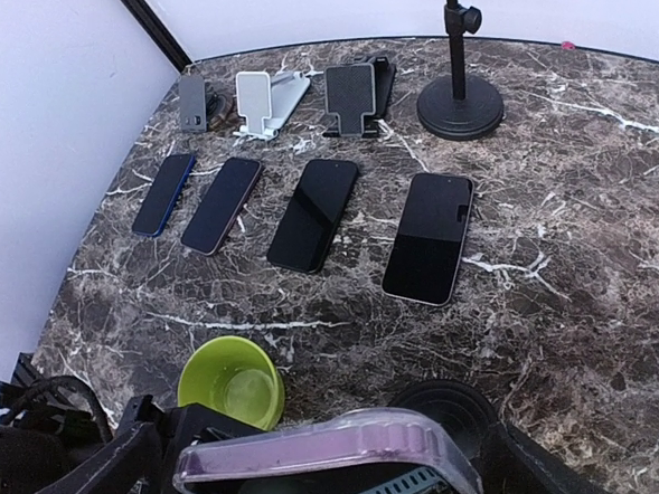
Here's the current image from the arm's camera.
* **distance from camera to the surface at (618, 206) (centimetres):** 33.1
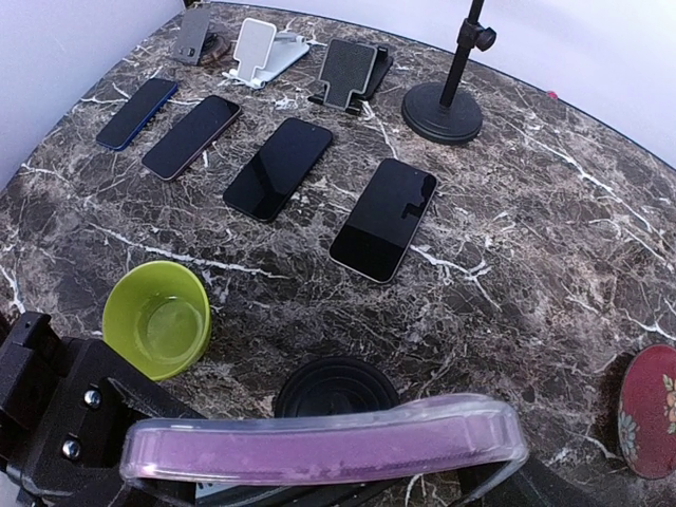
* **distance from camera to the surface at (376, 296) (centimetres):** 35.2
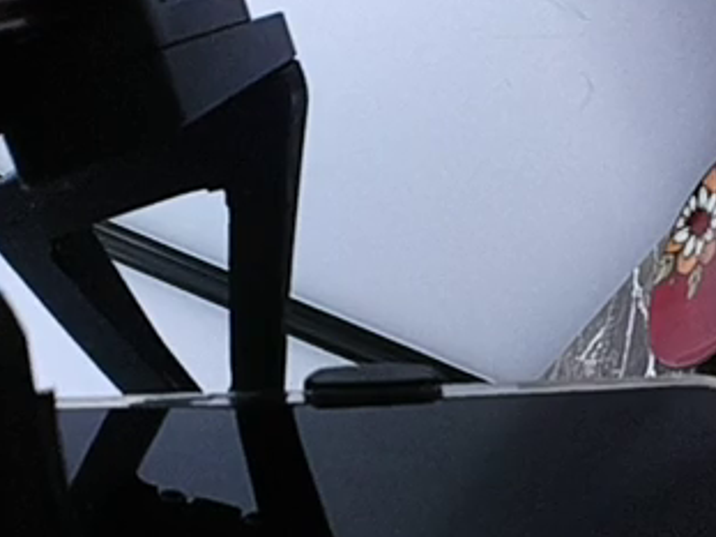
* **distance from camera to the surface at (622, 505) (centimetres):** 10.6
